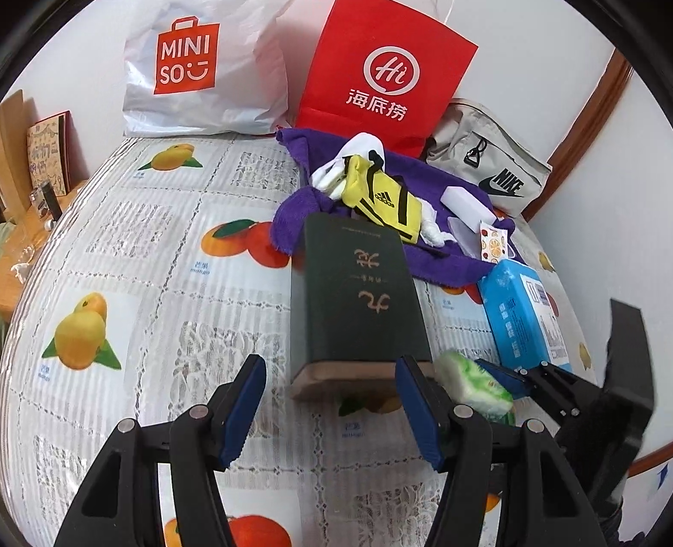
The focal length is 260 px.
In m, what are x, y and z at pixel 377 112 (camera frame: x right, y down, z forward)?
(0.067, -0.260, 0.365)

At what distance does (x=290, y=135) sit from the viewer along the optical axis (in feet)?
0.998

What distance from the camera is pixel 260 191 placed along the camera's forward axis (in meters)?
0.273

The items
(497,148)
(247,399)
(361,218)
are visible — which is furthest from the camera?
(497,148)

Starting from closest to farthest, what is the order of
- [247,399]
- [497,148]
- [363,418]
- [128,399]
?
[247,399]
[128,399]
[363,418]
[497,148]

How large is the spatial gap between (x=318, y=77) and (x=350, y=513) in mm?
496

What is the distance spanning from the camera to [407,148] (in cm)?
42.0

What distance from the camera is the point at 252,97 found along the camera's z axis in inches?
11.01

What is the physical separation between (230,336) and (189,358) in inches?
1.35

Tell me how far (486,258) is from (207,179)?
0.366m

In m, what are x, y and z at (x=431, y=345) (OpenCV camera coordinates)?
(0.090, 0.066, 0.231)

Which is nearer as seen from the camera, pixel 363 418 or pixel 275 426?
pixel 275 426

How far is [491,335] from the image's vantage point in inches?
10.62

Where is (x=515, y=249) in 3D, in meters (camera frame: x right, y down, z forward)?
(0.284, -0.043, 0.347)

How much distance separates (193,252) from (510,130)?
59.5cm

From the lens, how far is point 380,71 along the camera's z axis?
305mm

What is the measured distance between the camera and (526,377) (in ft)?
0.536

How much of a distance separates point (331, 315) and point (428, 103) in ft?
1.305

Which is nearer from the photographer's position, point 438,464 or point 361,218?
point 438,464

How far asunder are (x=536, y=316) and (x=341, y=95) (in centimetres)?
39.9

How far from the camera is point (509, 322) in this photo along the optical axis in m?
0.245

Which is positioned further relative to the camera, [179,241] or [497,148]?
[497,148]

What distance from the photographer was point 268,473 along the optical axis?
12.5 cm
